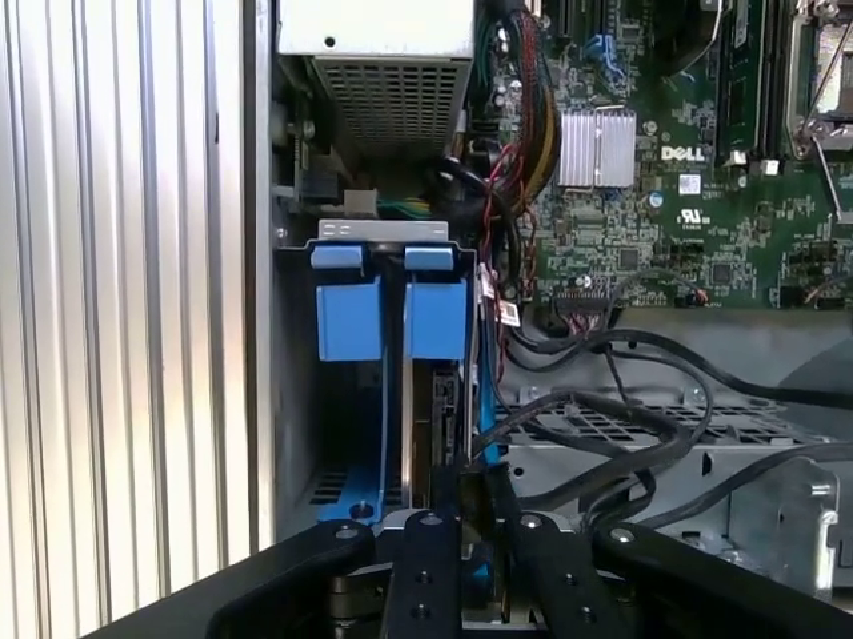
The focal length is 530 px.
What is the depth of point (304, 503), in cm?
22.7
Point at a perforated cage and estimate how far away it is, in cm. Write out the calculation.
Position in the image: (397, 105)
Endpoints: (337, 107), (460, 107)
Apparent size = 460 - 337 = 123 px
Real size ≈ 4.9 cm
Depth = focal length × real size / apparent size = 530 × 4.9 / 123 = 21.1 cm
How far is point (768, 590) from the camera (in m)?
0.080
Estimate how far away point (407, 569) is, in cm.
8.9
